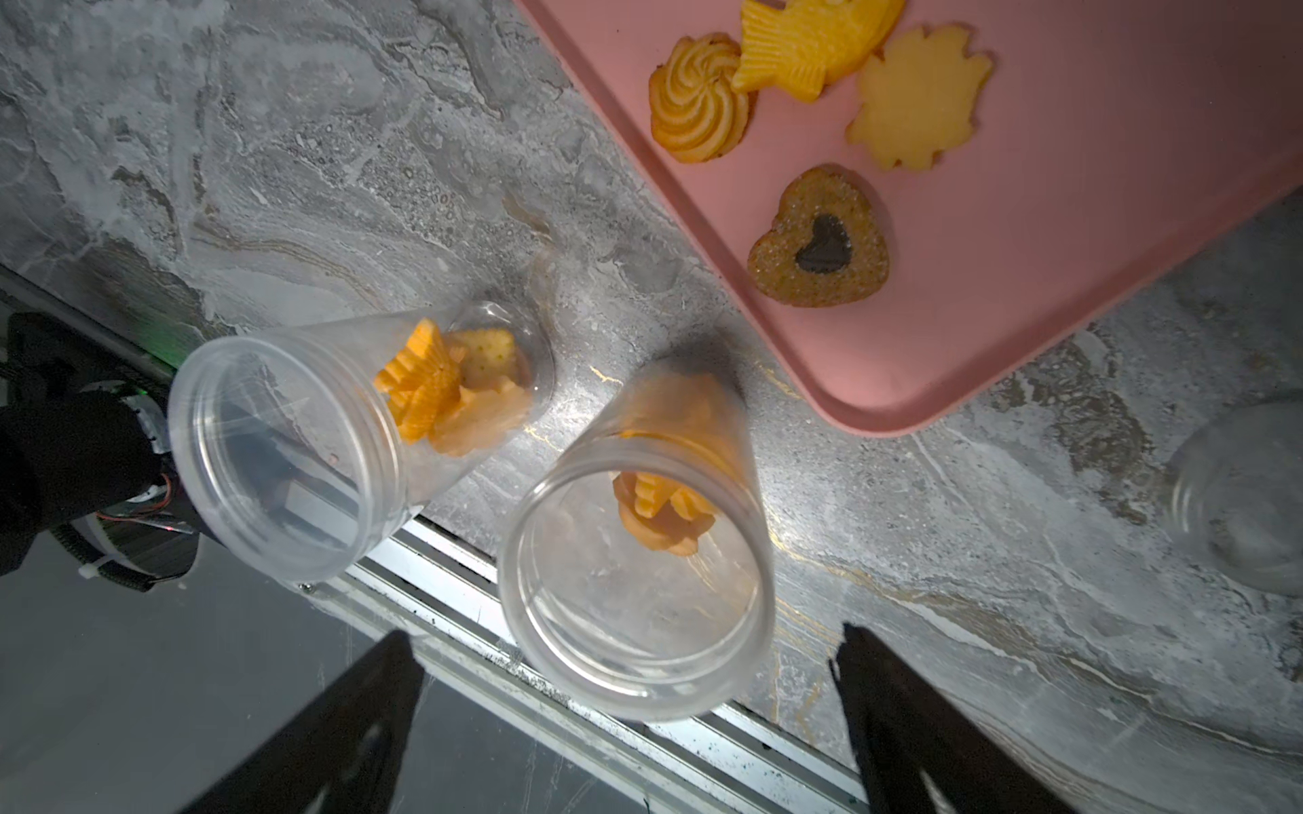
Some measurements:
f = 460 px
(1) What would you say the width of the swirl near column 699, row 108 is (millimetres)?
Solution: 37 mm
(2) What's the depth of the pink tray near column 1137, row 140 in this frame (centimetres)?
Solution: 16.0 cm
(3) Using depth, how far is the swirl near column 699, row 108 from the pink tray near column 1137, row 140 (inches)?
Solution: 6.1 in
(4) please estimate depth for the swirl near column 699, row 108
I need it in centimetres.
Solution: 17.4 cm
